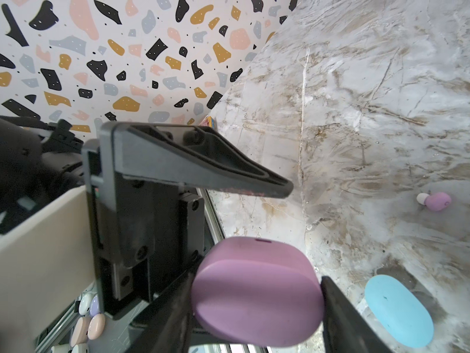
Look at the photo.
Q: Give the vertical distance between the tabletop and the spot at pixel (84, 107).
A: Around 21.8 centimeters
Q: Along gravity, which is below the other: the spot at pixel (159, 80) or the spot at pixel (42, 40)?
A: The spot at pixel (159, 80)
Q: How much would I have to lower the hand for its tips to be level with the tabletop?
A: Around 19.7 centimeters
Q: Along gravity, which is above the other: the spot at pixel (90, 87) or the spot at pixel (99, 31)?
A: The spot at pixel (99, 31)
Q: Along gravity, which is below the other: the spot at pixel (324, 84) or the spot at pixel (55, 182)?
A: The spot at pixel (324, 84)
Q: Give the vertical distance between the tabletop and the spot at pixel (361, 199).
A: Around 0.0 centimeters
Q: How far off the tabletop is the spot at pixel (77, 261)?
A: Around 24.4 centimeters
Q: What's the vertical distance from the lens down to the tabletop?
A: Around 28.5 centimeters
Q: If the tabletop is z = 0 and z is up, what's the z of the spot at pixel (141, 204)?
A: Around 23.5 centimeters
